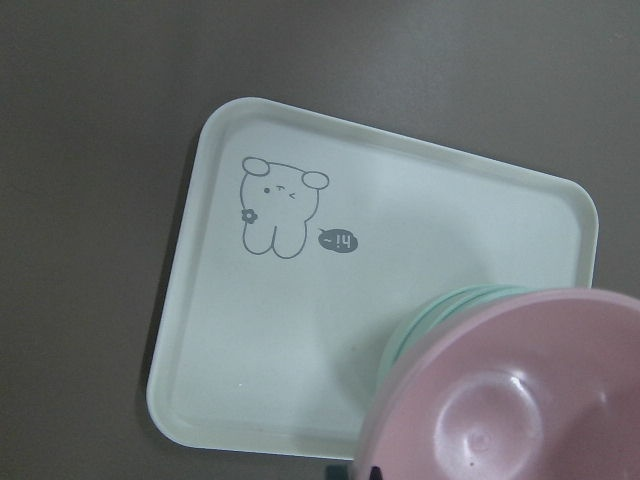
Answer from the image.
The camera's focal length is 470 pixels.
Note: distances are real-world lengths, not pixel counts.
[request] Determine the distance from the point at (191, 288) to the point at (228, 216). Reply in plain English.
[reply] Between the point at (191, 288) and the point at (228, 216), the distance is 5.2 cm.
[request] Identify whichever of the point at (556, 120) and the point at (9, 163) lies farther from the camera. Reply in plain English.
[reply] Comparing the point at (9, 163) and the point at (556, 120), the more distant object is the point at (556, 120).
[request] I need to know: is the point at (523, 102) over 47 cm from the camera? Reply YES or NO.
[reply] NO
[request] what is distance of the point at (228, 216) to the camera
Reply in plain English.
[reply] The point at (228, 216) is at a depth of 30.3 cm.
[request] Estimate depth: the point at (125, 206). Reply in plain English.
[reply] The distance between the lens and the point at (125, 206) is 28.9 cm.
[request] The point at (523, 102) to the point at (9, 163), how far? Reply in plain English.
[reply] Measured point to point, the point at (523, 102) and the point at (9, 163) are 36.2 cm apart.
[request] Find the distance between the point at (179, 136) and the camera. Reply in plain English.
[reply] The distance between the lens and the point at (179, 136) is 29.8 cm.
